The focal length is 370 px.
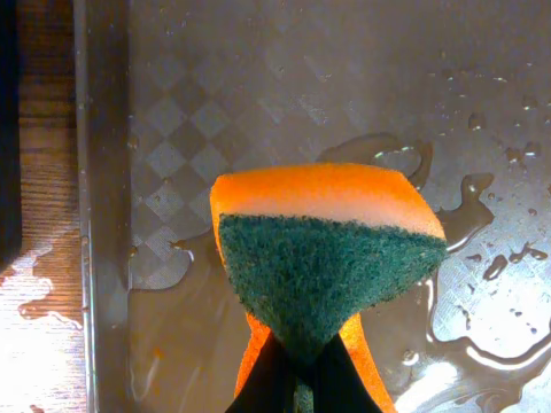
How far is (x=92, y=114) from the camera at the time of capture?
0.155 m

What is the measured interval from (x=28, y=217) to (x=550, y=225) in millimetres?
237

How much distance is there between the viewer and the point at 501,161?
16.4cm

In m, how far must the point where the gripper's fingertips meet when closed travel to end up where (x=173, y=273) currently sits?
0.091

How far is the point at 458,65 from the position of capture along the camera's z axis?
0.511ft

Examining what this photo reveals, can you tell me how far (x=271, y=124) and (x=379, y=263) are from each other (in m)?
0.094

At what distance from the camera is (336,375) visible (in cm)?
6.4

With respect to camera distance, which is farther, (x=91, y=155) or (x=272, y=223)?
(x=91, y=155)

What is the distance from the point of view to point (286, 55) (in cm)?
15.3

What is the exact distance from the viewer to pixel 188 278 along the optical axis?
0.170 metres

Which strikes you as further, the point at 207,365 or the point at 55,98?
the point at 207,365

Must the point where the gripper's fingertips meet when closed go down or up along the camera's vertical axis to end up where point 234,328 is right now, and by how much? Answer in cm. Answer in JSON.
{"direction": "down", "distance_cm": 2.3}

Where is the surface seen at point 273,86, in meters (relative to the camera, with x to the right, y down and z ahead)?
(0.000, -0.050, 0.155)

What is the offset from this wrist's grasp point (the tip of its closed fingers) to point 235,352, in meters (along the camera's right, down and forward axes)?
(-0.026, 0.035, 0.083)

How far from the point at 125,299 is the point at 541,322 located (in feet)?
0.672

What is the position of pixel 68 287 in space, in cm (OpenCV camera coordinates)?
(-9.0, 3.5, 16.9)

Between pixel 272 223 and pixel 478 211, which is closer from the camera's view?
pixel 272 223

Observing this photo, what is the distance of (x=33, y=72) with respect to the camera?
0.497 feet

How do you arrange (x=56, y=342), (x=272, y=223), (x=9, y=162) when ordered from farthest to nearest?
1. (x=56, y=342)
2. (x=9, y=162)
3. (x=272, y=223)

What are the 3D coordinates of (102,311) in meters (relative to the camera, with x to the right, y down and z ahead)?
(-0.076, 0.047, 0.172)

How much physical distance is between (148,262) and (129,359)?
0.159 ft

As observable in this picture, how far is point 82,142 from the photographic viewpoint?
0.157 metres

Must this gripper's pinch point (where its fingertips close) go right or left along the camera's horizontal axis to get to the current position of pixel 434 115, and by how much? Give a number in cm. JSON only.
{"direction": "right", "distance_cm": 6.3}

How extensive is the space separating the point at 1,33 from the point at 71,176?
0.177 ft

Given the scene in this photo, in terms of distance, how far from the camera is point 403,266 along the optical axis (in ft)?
0.277

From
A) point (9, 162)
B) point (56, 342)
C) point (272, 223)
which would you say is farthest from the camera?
point (56, 342)

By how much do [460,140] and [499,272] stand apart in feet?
0.227
